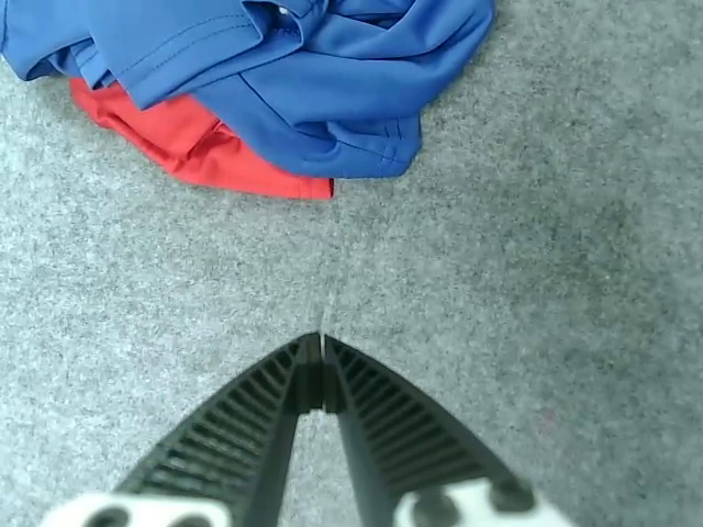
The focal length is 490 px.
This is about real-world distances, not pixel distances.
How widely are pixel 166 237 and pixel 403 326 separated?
0.14 metres

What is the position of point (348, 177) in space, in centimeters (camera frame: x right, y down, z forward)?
(0.0, -4.5, 25.7)

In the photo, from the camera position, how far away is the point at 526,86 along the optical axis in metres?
0.27

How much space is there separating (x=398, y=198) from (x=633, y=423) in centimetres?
16.6

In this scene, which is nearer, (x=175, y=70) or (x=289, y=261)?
(x=175, y=70)

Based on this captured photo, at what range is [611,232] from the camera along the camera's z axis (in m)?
0.26

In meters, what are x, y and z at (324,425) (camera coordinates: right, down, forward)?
(-0.013, 0.086, 0.264)

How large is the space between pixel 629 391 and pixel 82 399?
291mm

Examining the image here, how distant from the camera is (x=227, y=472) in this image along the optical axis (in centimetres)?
8.5

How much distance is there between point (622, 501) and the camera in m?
0.25

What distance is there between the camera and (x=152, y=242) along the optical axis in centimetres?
27.7

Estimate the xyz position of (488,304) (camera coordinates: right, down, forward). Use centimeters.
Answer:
(7.3, 2.1, 26.1)

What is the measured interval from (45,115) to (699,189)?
359 mm

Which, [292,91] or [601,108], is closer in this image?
[292,91]

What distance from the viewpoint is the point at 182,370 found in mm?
273

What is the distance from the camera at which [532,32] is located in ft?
0.87

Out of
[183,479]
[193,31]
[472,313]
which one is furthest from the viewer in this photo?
[472,313]

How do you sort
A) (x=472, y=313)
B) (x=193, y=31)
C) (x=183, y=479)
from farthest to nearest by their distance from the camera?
(x=472, y=313) > (x=193, y=31) > (x=183, y=479)

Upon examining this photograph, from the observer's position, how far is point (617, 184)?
0.849 ft

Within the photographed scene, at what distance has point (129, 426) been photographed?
10.77 inches

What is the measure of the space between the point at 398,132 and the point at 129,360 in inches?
7.54

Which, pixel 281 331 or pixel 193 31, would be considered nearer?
pixel 193 31

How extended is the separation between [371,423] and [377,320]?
0.544 feet
